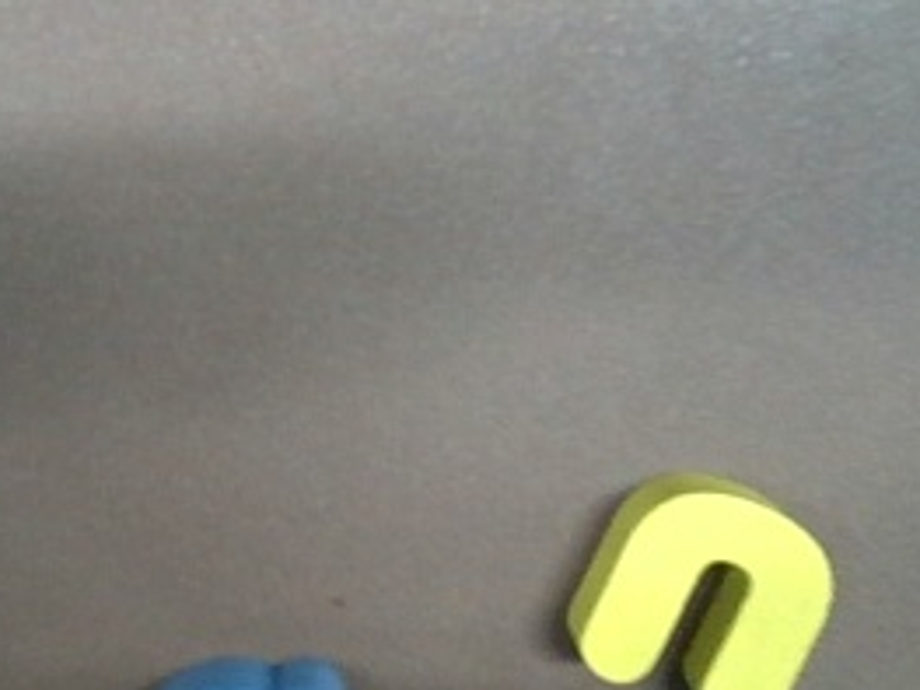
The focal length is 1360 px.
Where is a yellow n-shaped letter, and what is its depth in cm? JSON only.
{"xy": [687, 523], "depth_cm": 14.3}
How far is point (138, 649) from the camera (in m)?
0.152
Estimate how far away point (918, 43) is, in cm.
14.1
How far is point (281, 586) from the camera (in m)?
0.151
